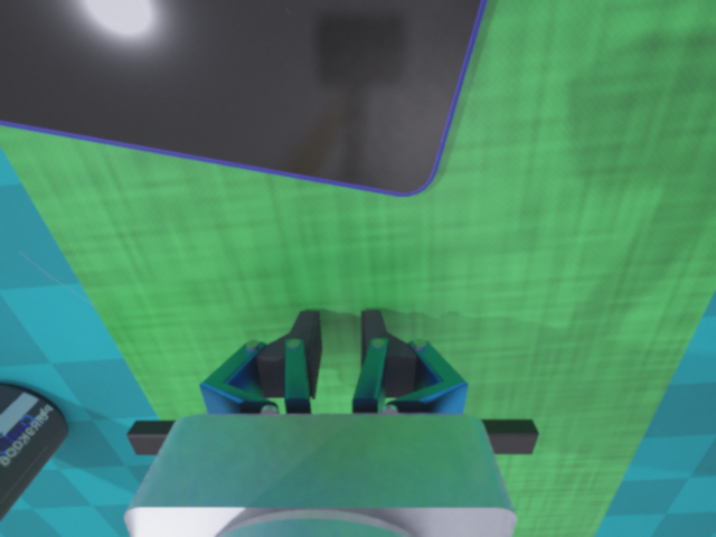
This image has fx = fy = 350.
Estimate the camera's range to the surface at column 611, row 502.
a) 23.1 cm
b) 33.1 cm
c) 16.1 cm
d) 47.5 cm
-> a
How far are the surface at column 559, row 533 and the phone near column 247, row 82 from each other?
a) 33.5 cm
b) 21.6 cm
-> a
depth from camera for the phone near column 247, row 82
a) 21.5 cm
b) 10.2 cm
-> b
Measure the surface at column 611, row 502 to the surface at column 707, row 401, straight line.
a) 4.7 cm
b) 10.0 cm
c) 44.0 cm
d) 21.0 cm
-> b
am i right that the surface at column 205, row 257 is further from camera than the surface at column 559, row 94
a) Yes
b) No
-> a
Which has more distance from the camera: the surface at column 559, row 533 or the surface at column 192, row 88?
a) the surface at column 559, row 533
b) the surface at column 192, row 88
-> a
